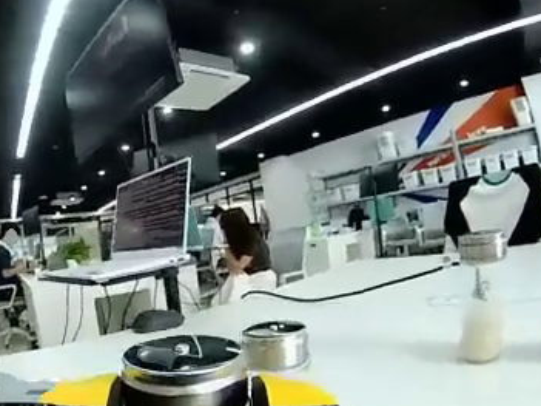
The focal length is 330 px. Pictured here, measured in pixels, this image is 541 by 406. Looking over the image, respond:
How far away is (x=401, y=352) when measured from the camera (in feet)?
1.041

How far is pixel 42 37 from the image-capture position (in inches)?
67.54

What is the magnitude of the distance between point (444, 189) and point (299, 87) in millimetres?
2630

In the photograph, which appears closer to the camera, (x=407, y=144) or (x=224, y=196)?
(x=407, y=144)

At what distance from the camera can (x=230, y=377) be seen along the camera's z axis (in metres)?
0.093

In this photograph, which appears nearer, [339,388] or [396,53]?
[339,388]

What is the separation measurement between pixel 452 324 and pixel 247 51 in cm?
299.6

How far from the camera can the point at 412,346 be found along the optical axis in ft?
1.075

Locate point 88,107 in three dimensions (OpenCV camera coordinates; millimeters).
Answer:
(-549, -315, 873)

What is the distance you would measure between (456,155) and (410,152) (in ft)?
2.791

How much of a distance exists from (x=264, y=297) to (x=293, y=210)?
5.181 meters

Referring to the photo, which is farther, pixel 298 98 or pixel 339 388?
pixel 298 98

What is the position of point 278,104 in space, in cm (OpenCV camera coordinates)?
(16.7, -151.6, 489.8)

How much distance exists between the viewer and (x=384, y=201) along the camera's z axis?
148.71 inches

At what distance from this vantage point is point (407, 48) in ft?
12.193

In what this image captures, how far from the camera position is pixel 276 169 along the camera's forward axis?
6.114 meters

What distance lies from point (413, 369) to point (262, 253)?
211.0 cm

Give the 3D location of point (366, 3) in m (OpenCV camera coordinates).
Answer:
(1.110, -2.021, 2.818)

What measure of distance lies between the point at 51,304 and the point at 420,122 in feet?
17.971

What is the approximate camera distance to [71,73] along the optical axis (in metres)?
0.925

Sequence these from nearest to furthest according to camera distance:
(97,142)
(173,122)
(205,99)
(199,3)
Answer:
(97,142) → (199,3) → (205,99) → (173,122)

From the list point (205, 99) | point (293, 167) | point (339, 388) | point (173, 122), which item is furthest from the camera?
point (293, 167)

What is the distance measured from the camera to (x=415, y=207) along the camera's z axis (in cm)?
486.2
